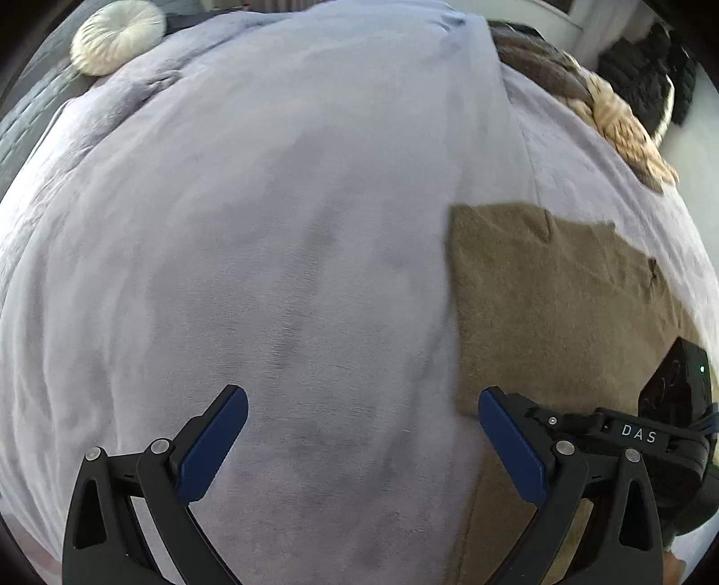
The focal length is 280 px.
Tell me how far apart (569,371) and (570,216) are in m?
0.17

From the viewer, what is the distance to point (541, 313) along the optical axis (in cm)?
17.4

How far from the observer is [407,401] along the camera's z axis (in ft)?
0.48

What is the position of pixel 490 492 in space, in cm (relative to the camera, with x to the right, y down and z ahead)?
(8.1, 11.7, 13.1)

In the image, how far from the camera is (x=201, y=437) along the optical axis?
0.07 m

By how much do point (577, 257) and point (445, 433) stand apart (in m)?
0.20

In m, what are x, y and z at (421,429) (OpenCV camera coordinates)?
(0.034, 0.069, 0.143)

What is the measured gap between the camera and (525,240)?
0.20m

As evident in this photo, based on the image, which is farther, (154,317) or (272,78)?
(272,78)

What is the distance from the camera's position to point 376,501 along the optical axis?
0.13m

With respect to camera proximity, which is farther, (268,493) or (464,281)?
(464,281)

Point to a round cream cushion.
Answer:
[117, 37]

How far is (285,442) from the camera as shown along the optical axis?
0.433ft

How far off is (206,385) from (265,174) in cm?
15.2

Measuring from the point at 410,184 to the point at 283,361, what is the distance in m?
0.15

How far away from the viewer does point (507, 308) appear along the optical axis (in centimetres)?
17.3

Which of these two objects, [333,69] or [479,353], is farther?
[333,69]

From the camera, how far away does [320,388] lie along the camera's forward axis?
0.14 metres

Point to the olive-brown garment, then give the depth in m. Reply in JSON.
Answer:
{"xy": [552, 306], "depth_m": 0.177}
